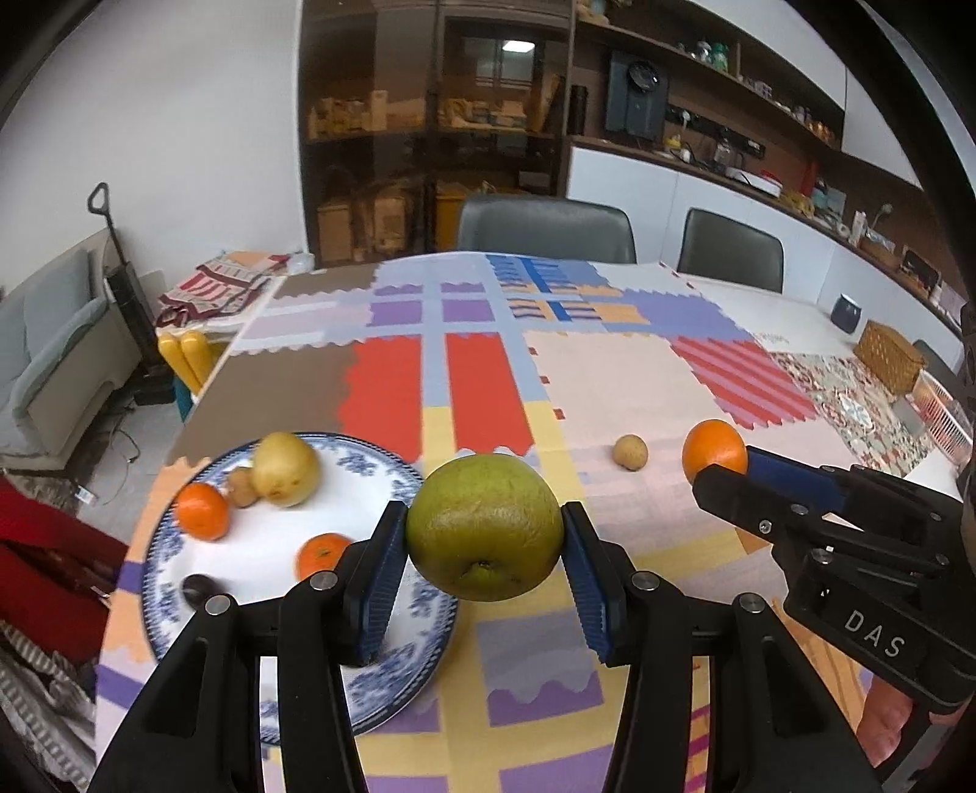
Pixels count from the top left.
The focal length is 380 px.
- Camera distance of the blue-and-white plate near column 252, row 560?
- 19.1 cm
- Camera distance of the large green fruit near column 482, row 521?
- 9.7 cm
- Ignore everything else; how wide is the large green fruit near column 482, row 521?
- 4.6 cm
